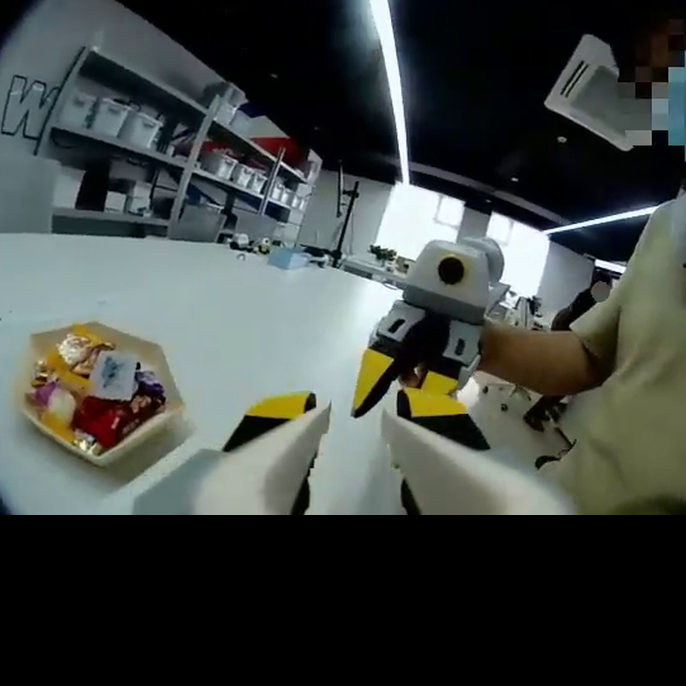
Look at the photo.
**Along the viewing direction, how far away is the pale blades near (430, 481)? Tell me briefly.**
Looks like 0.05 m.

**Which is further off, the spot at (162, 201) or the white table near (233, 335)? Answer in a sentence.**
The spot at (162, 201), it's more distant.

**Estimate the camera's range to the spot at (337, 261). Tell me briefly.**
Somewhere near 2.22 m.

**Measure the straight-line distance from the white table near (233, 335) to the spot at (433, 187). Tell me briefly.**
5.58 m

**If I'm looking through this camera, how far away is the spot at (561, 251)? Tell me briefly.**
4.50 m from the camera.

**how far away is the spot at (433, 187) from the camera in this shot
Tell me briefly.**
Roughly 5.34 m from the viewpoint.

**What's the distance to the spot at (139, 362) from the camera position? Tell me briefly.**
About 0.23 m.

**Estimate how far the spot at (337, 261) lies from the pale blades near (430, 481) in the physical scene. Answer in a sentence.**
I get 2.17 m.

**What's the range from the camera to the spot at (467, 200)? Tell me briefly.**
5.21 m or so.

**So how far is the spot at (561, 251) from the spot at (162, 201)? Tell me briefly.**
Looks like 7.10 m.

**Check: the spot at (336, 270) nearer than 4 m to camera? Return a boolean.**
True

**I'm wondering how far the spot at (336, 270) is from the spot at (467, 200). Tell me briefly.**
About 4.53 m, straight-line.

